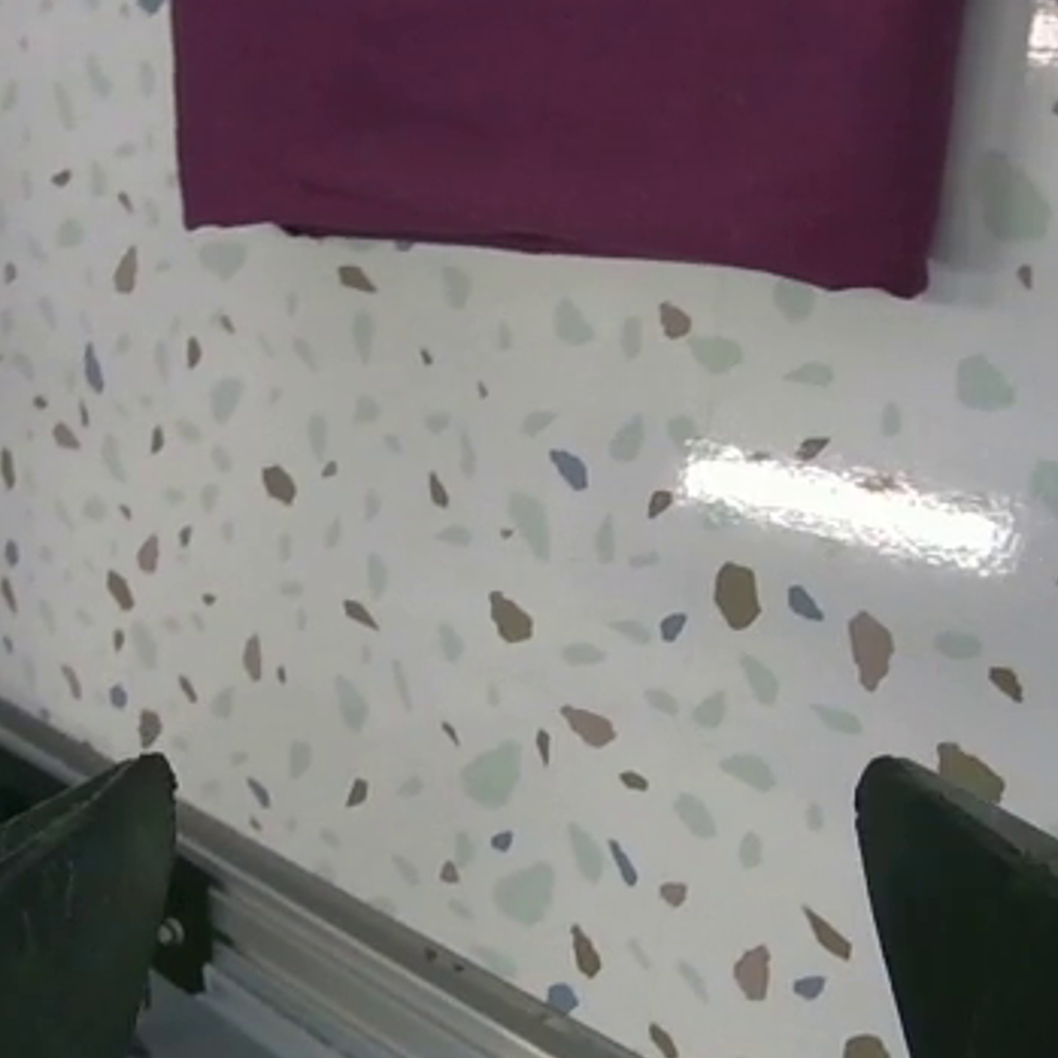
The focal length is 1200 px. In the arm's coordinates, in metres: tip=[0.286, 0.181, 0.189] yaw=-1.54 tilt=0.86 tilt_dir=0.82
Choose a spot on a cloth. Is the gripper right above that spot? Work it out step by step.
Cloth: pixel (619, 68)
Spot straight below the gripper: (1005, 524)
Error right in the image ≈ -0.092 m
Error up in the image ≈ 0.103 m
Image right, in the arm's axes = (cos(yaw), sin(yaw)) = (cos(-1.54), sin(-1.54)) = (0.031, -1.000)
Image up, in the arm's axes = (-sin(yaw), cos(yaw)) = (1.000, 0.031)
Move = error right × image right + error up × image up = -0.092 × (0.031, -1.000) + 0.103 × (1.000, 0.031) = (0.100, 0.095) m
Target = tip + move = (0.286, 0.181) + (0.100, 0.095) = (0.386, 0.276) m
Distance to move = √(0.100² + 0.095²) = 0.138 m
Lined up (within 0.02 m)? 0.138 ≥ 0.02, so no
